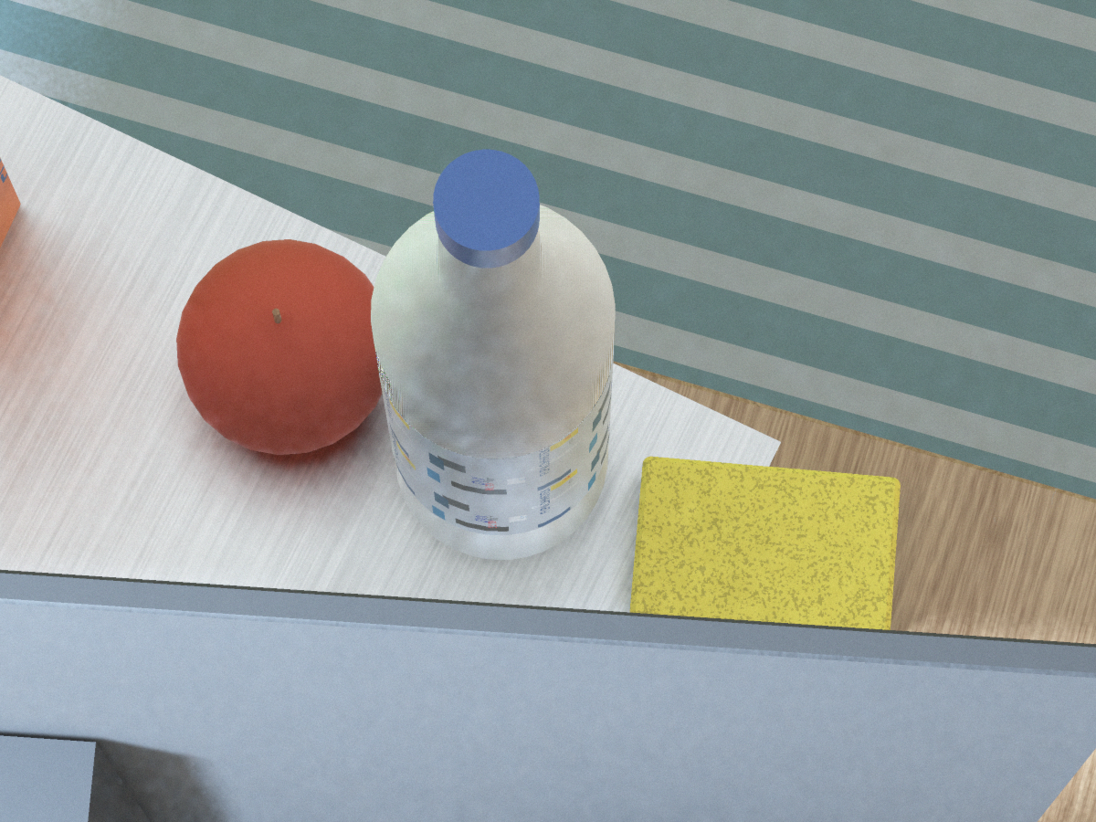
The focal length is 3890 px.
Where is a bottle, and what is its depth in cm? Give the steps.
Location: (496, 363)
Edge pixels: (376, 354), (613, 354)
Size in the image = 613 - 376 = 237 px
Actual size: about 7.3 cm
Depth = focal length * actual size / size in the image = 3890 * 7.3 / 237 = 119.8 cm
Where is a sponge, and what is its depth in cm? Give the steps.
Location: (764, 543)
Edge pixels: (636, 534), (895, 552)
Size in the image = sqrt((895 - 636)^2 + (552 - 534)^2) = 260 px
Actual size: about 9.0 cm
Depth = focal length * actual size / size in the image = 3890 * 9.0 / 260 = 134.7 cm
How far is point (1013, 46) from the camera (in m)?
2.387
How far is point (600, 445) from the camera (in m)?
1.305
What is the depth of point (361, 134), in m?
2.374
